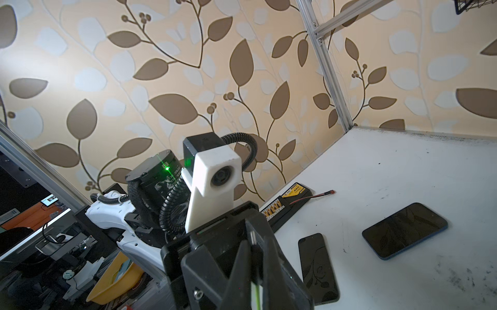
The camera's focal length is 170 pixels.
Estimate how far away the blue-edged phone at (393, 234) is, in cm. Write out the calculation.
Real span ≈ 14.6 cm
Opposite edges: (371, 246), (434, 213)
Apparent span = √((434 - 371)² + (246 - 213)²) = 71 px
Depth = focal length × real span / apparent span = 170 × 14.6 / 71 = 35.0 cm
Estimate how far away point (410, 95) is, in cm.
53.6
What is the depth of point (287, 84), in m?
0.716
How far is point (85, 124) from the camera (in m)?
0.541
